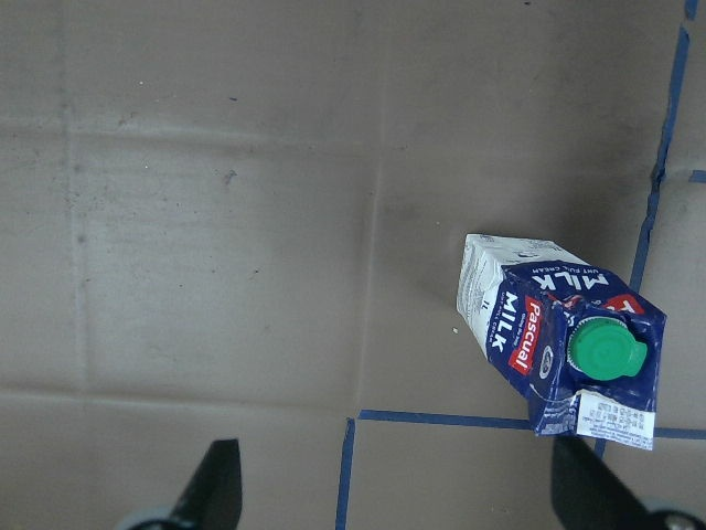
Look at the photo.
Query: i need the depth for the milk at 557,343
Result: Approximately 25.7 cm.
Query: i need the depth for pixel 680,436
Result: Approximately 47.7 cm.
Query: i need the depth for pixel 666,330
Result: Approximately 45.1 cm.
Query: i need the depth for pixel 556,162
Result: Approximately 41.6 cm.
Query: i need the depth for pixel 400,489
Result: Approximately 48.9 cm.
